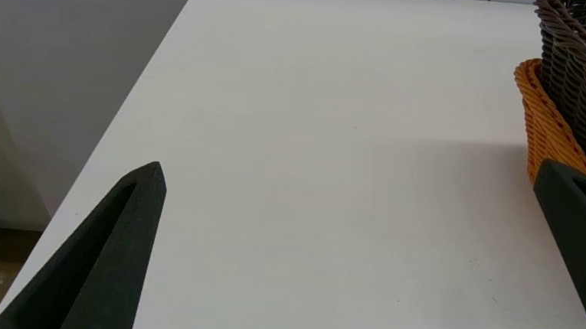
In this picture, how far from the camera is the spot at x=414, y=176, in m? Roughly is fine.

0.42 m

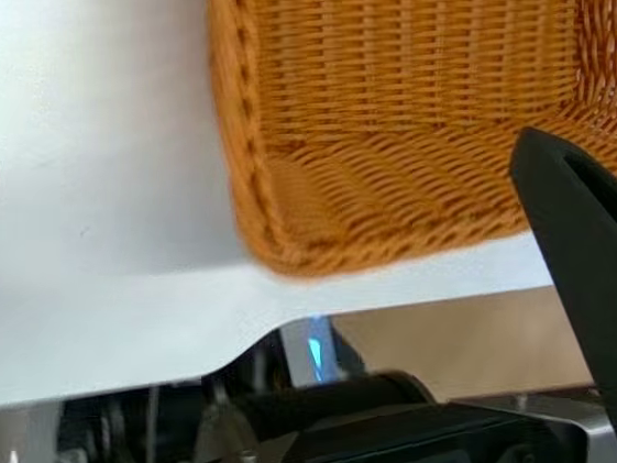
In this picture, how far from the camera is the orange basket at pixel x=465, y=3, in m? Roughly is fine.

0.38 m

